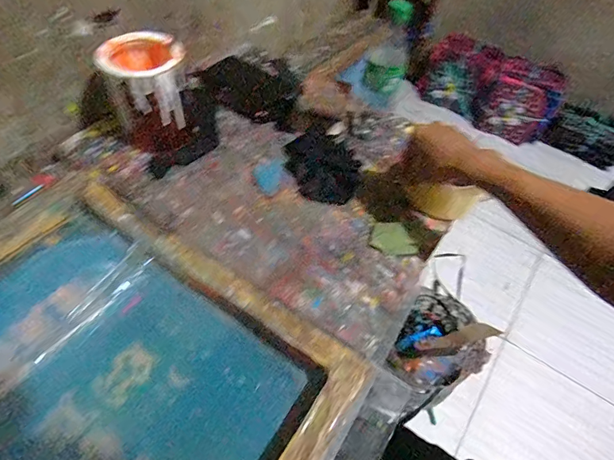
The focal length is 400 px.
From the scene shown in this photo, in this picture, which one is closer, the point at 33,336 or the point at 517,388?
the point at 33,336

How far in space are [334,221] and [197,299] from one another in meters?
0.213

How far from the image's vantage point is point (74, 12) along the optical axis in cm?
54.2

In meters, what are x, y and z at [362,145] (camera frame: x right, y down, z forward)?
(0.091, -0.138, 0.657)

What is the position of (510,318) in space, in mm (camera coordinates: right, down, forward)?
(607, 263, 1196)

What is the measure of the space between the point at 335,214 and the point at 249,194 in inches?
5.00

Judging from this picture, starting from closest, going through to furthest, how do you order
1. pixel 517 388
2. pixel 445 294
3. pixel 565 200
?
pixel 565 200, pixel 445 294, pixel 517 388

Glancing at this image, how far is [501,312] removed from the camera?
3.958 feet

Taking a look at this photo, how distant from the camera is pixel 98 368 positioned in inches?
16.44

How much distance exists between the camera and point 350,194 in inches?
23.17

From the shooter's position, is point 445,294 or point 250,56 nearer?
point 250,56

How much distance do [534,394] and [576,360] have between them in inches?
6.59

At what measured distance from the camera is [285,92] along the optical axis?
69.6 cm

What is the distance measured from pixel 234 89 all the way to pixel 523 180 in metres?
0.485

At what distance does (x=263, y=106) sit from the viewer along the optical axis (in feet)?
2.215

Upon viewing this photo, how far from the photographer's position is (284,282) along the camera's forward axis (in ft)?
1.636

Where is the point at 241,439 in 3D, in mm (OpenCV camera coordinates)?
(-64, 203, 390)

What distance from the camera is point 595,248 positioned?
37.5 cm

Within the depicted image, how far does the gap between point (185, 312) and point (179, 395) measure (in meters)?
0.090

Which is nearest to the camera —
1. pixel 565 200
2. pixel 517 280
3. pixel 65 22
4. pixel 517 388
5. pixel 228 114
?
pixel 565 200

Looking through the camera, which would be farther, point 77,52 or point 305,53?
point 305,53

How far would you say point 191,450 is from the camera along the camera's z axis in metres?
0.383

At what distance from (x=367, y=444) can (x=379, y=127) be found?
0.481m
